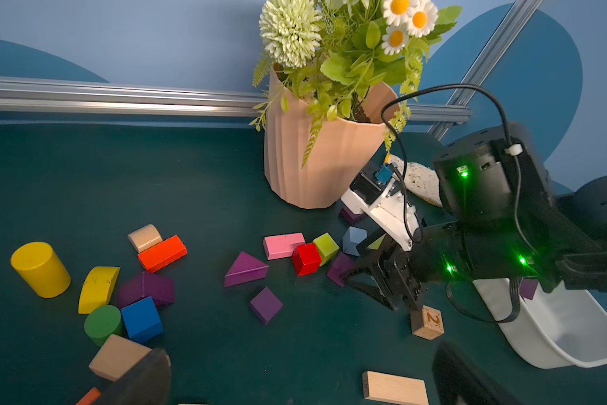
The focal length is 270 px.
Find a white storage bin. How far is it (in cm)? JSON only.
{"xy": [562, 331], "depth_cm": 44.2}
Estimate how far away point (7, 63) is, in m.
0.369
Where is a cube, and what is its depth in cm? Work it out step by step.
Location: (142, 319)
Endpoints: (135, 303), (148, 339)
Size in pixels = √((148 - 135)² + (339 - 303)²) = 38 px
Physical size ≈ 3.6 cm
Distance = focal length × physical size / size in pixels = 270 × 3.6 / 38 = 25.6 cm
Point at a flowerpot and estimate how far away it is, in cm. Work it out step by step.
Location: (311, 186)
Endpoints: (265, 138), (377, 149)
Size in pixels = √((377 - 265)² + (149 - 138)²) = 113 px
Physical size ≈ 16.4 cm
Distance = focal length × physical size / size in pixels = 270 × 16.4 / 113 = 39.2 cm
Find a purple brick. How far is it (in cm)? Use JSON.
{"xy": [147, 285], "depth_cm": 28.8}
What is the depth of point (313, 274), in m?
0.381
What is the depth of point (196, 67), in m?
0.449
